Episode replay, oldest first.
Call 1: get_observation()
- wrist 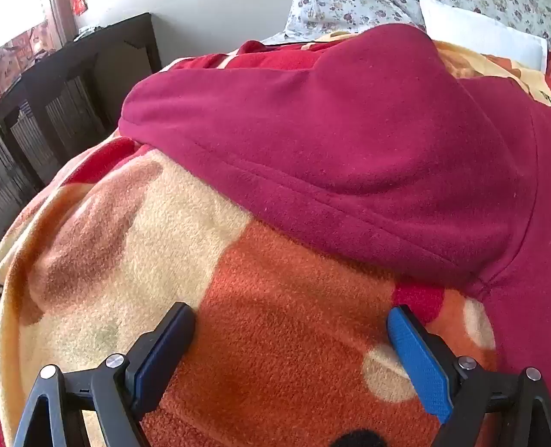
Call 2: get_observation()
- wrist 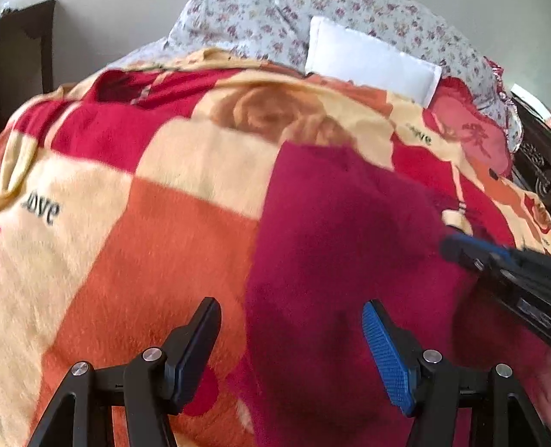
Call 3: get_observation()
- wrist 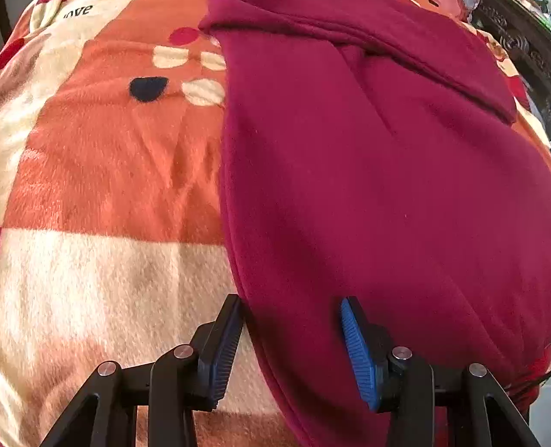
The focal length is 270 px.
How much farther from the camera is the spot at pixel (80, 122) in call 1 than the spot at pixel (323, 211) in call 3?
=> 55.3 in
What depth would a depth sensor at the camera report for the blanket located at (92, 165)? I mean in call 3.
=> 5.2 in
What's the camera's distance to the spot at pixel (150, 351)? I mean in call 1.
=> 2.9 in
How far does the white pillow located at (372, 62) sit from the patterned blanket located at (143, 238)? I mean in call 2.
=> 27.1 in
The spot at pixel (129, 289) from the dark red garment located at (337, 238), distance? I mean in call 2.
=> 5.1 in
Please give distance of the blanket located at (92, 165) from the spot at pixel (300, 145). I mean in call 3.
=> 5.1 in
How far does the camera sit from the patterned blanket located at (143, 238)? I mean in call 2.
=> 6.4 in
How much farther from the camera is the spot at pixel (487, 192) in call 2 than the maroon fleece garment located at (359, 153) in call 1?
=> 10.6 in
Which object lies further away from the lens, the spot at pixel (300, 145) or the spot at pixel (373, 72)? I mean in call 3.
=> the spot at pixel (373, 72)
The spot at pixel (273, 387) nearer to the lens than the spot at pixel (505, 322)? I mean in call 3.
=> yes
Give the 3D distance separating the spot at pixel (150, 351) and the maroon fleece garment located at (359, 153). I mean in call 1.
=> 5.0 in
